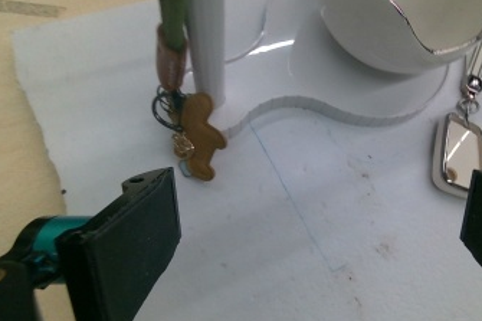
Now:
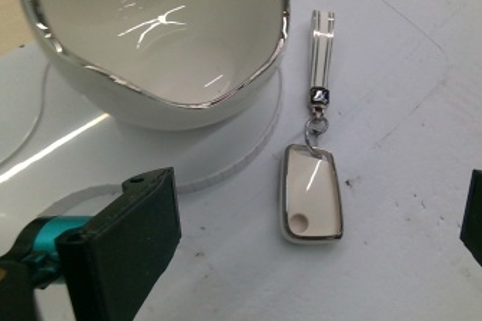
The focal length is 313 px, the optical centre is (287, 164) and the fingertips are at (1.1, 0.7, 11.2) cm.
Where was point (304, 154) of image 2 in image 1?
[458, 124]
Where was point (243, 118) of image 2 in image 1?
[417, 80]
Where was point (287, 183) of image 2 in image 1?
[446, 142]
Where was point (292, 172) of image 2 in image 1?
[450, 135]
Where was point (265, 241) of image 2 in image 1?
[416, 182]
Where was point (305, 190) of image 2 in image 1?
[458, 151]
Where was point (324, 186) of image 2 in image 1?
[473, 153]
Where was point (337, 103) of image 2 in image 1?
out of view
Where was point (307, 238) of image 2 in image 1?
[456, 186]
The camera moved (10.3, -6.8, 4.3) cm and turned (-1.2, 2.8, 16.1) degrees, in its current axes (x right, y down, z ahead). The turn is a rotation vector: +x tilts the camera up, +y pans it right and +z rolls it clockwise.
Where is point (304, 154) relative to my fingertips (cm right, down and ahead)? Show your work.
Same point in image 1: (458, 124)
Lens distortion: small
Corrected for the turn = (458, 124) rotated by (1.2, -2.8, -16.1) degrees = (421, 76)
Parallax in x = 421 - 304 = 117 px
Pixels from centre = 421 - 287 = 134 px
Depth = (focal length × move right - pixels from centre × move ahead) / parallax = (313 × 10.3 - 134 × 4.3) / 117 = (3223.9 - 576.2) / 117 = 2647.7 / 117 = 22.6 cm
Right of the camera = (x - centre x) × depth / focal length = (304 - 287) × 22.6 / 313 = 1.2 cm
Down from the camera = (y - centre y) × depth / focal length = (154 - 164) × 22.6 / 313 = -0.7 cm
From the fingertips = (right, down, depth) - fingertips = (1.2, -0.7, 22.6) - (1.1, 0.7, 11.2) = (0.1, -1.4, 11.4) cm
Would closing now pinch that exact spot? no
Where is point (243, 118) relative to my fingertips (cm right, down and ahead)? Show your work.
Same point in image 1: (417, 80)
Lens distortion: small
Corrected for the turn = (417, 80) rotated by (1.2, -2.8, -16.1) degrees = (372, 44)
Parallax in x = 372 - 243 = 129 px
Pixels from centre = 372 - 287 = 85 px
Depth = (focal length × move right - pixels from centre × move ahead) / parallax = (313 × 10.3 - 85 × 4.3) / 129 = (3223.9 - 365.5) / 129 = 2858.4 / 129 = 22.2 cm
Right of the camera = (x - centre x) × depth / focal length = (243 - 287) × 22.2 / 313 = -3.1 cm
Down from the camera = (y - centre y) × depth / focal length = (118 - 164) × 22.2 / 313 = -3.3 cm
From the fingertips = (right, down, depth) - fingertips = (-3.1, -3.3, 22.2) - (1.1, 0.7, 11.2) = (-4.2, -4.0, 11.0) cm
Would closing now pinch that exact spot? no
